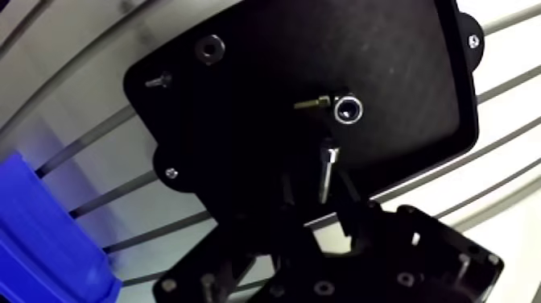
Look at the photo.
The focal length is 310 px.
Query: Between the spot at (452, 102) and the bright socket-head screw at (349, 109), what's the distance? A rough figure will do. Spell it out.
Result: Three inches.
Query: Kindly provide the distance between the short screw at (158, 80) and the black tray at (402, 97). A rough figure will do. Spell it out.
Result: Six inches.
Query: How far off is the black tray at (402, 97) from whoever took this picture? A rough figure will do. Spell it out.
Result: Seven inches.
Query: What's the depth of the spot at (452, 102) in this frame? A rough figure will do. Spell it out.
Result: Seven inches.
Query: Does the small brass-coloured screw at (310, 103) lie beyond 17 inches of the camera? (yes/no)
Result: No.
Query: Of the spot at (130, 175) and the spot at (401, 119), which one is farther from the camera?
Result: The spot at (130, 175).
Query: Depth to the bright socket-head screw at (349, 109), please. A rough figure will do. Spell it out.
Result: Seven inches.
Query: Is the short screw at (158, 80) more than 20 inches from where the picture was taken? (yes/no)
Result: No.
